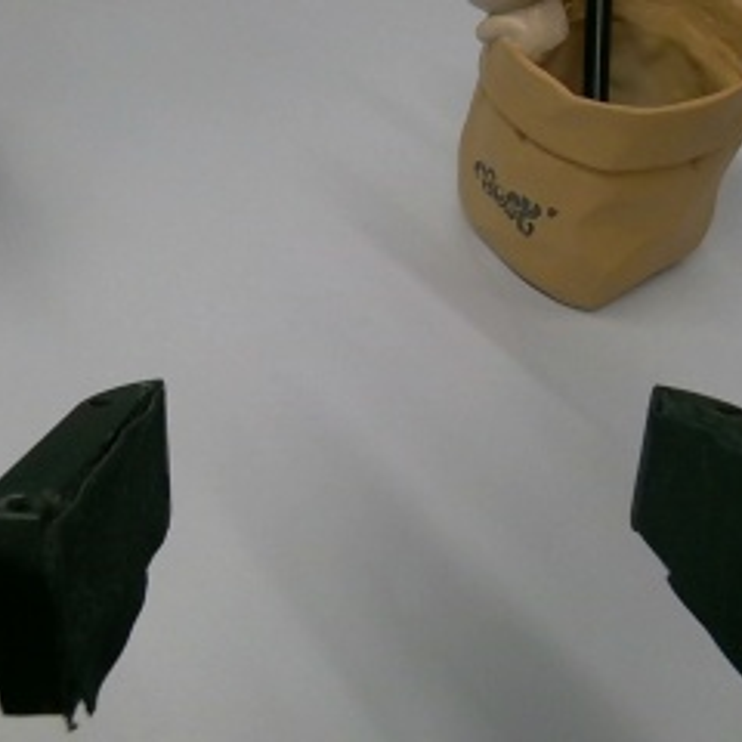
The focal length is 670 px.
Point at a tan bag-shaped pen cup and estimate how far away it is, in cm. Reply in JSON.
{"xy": [588, 174], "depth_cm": 18.2}
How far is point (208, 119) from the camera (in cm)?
32.1
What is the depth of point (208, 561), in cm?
19.5
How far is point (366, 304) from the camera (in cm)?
24.0
